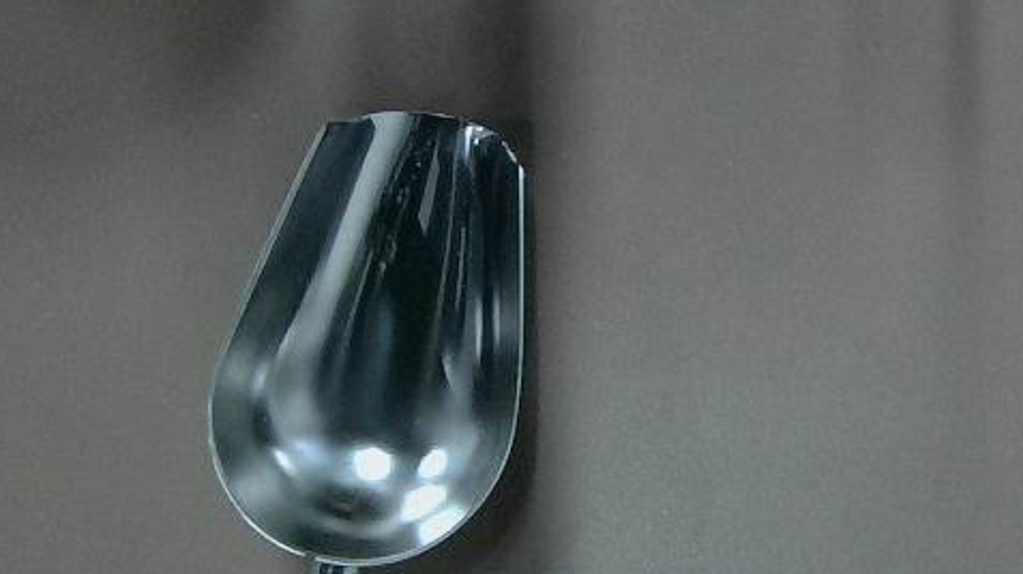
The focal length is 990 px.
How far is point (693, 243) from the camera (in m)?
0.346
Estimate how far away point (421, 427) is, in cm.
32.4
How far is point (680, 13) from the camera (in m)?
0.342
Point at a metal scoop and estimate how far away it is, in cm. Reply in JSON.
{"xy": [365, 401], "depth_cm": 32.1}
